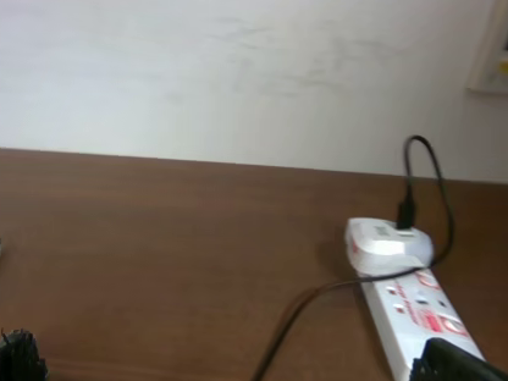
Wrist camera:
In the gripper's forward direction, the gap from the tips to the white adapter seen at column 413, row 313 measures 18.2 centimetres.
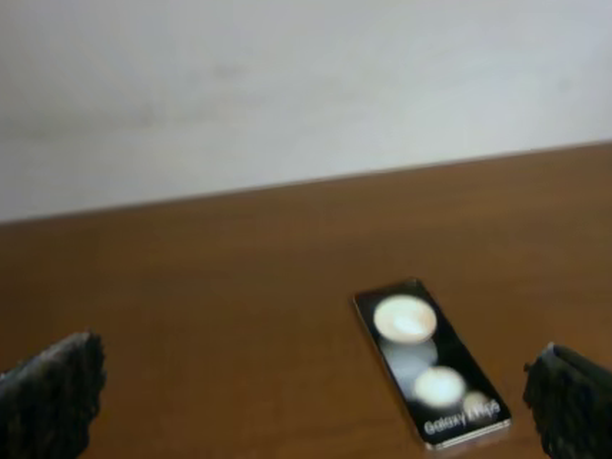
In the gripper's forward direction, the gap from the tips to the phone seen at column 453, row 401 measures 17.9 centimetres.
